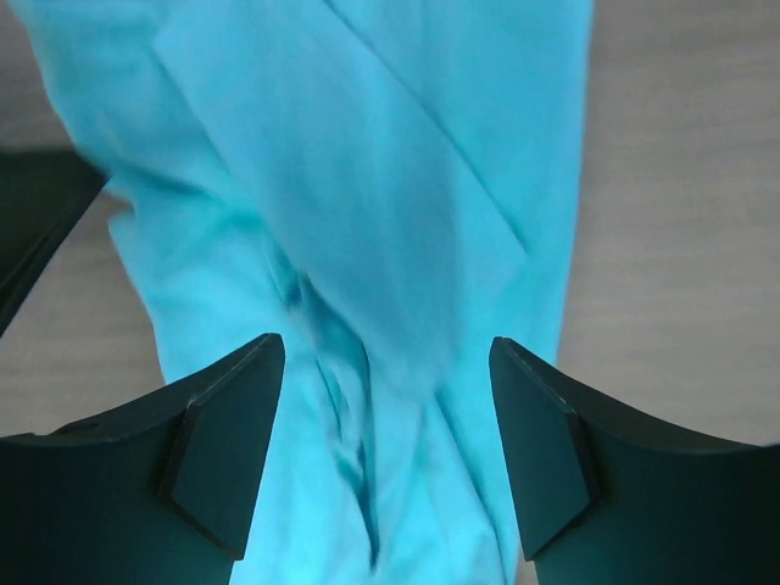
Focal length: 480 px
What's the remaining forward stroke to the blue cloth @ 347,173 (m)? Reply in plain English.
Ignoring sideways offset, the blue cloth @ 347,173 is ahead of the fingertips along the approach axis by 0.084m.
Relative to my fingertips, how far to the side is the blue cloth @ 347,173 (m)? Reply in plain English.
The side-to-side move that centers the gripper on the blue cloth @ 347,173 is 0.016m left.
